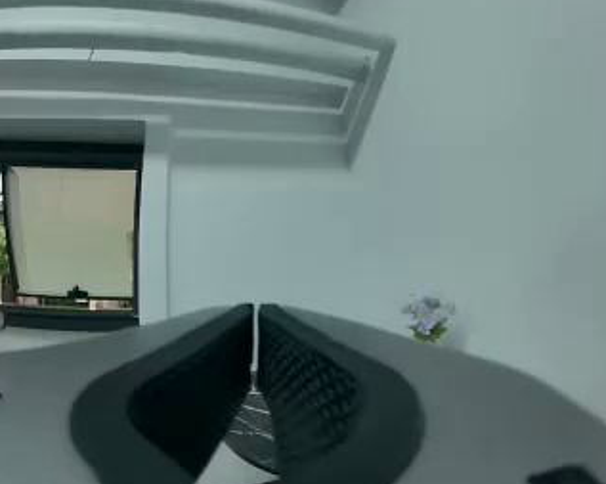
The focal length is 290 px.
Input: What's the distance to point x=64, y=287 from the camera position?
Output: I'd estimate 1.340 meters.
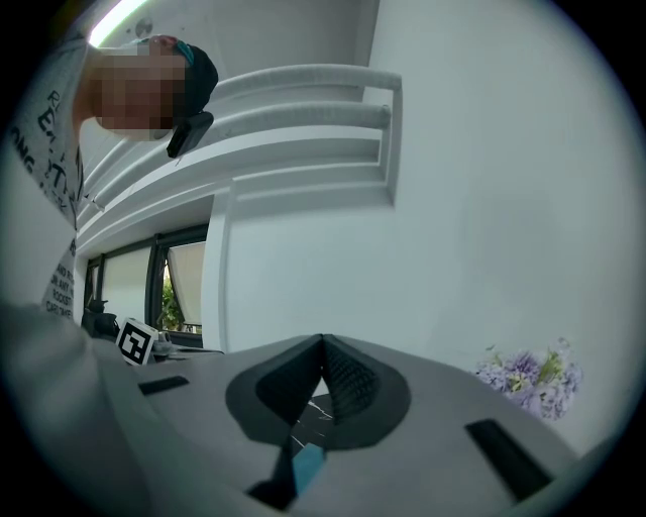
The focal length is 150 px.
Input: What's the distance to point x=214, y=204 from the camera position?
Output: I'd estimate 0.743 meters.
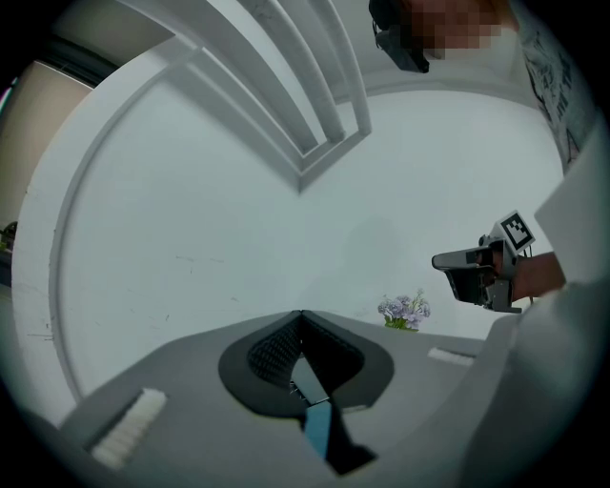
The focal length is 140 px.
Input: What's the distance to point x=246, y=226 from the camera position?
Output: I'd estimate 0.565 meters.
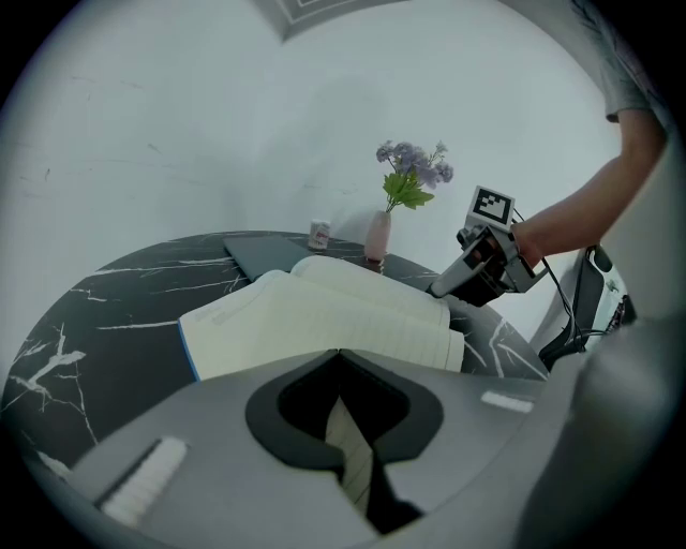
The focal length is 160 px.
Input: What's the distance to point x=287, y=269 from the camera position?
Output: I'd estimate 0.236 meters.
